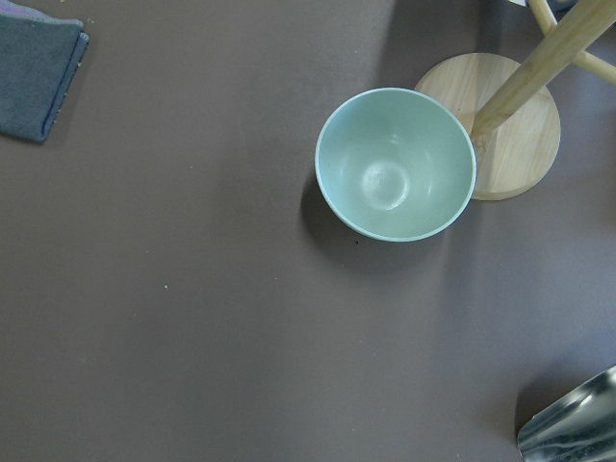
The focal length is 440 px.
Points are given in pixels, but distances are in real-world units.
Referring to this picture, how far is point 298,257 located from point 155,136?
17.9 cm

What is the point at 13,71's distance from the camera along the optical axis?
41.9 centimetres

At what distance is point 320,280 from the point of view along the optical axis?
40.4cm

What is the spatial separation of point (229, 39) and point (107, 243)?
23.2cm

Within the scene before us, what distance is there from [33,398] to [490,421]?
390 millimetres

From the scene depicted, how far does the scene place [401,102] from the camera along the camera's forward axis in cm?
38.9

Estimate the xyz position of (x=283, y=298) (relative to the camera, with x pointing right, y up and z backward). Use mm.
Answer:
(-23, -62, -399)

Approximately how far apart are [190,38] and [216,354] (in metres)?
0.308

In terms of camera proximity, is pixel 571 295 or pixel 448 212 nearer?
pixel 448 212

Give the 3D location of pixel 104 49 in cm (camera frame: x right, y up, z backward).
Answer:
(-20.2, 17.8, -43.9)

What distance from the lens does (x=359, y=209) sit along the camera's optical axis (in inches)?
15.95

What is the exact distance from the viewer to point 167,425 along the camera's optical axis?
372 millimetres

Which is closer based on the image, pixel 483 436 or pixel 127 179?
pixel 483 436

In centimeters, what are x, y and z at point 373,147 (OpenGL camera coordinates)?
(6.0, 7.6, -41.5)

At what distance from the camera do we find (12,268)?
1.288ft

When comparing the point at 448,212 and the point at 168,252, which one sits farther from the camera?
the point at 168,252

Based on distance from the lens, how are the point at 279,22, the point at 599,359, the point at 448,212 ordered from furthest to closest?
1. the point at 279,22
2. the point at 599,359
3. the point at 448,212

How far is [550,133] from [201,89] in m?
0.343

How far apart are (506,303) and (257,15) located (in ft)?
1.222

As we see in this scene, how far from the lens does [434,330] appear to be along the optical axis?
399 millimetres

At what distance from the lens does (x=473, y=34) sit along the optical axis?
46.2 centimetres

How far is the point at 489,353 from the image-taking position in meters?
0.397

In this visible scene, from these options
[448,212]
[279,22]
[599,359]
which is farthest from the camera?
[279,22]
